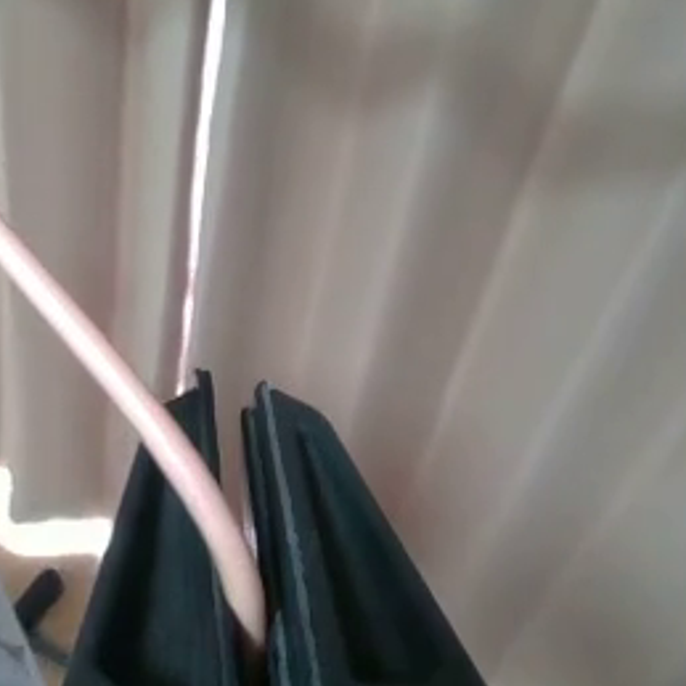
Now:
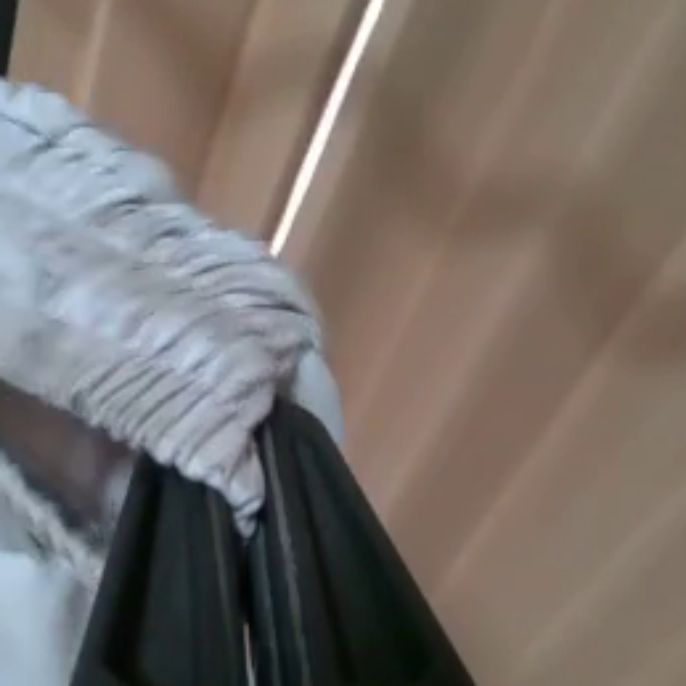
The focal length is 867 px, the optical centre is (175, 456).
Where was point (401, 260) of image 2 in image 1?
[319, 138]
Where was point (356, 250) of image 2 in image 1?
[276, 138]
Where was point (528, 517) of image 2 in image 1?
[492, 357]
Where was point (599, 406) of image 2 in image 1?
[533, 236]
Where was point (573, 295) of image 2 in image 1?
[484, 135]
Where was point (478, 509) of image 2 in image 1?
[446, 360]
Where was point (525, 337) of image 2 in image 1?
[450, 186]
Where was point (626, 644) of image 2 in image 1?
[608, 457]
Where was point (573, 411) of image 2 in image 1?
[510, 247]
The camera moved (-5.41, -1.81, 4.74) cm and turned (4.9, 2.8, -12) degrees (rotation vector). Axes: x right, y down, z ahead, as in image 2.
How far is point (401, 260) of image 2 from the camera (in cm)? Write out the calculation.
Same point in image 1: (319, 138)
Lens distortion: small
Without the rotation = (319, 138) rotated by (-4.9, -2.8, 12) degrees = (326, 252)
Shift in x = 326 - 401 = -75 px
Pixels from centre = 326 - 175 = 151 px
Depth = (focal length · move right - pixels from centre · move ahead) / shift = (867 · (-5.41) - 151 · 4.74) / (-75) = (-4690.47 - 715.74) / (-75) = -5406.21 / (-75) = 72.1 cm
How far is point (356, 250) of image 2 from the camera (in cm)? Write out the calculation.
Same point in image 1: (276, 138)
Lens distortion: small
Without the rotation = (276, 138) rotated by (-4.9, -2.8, 12) degrees = (286, 243)
Shift in x = 286 - 356 = -70 px
Pixels from centre = 286 - 175 = 111 px
Depth = (focal length · move right - pixels from centre · move ahead) / shift = (867 · (-5.41) - 111 · 4.74) / (-70) = (-4690.47 - 526.14) / (-70) = -5216.61 / (-70) = 74.5 cm
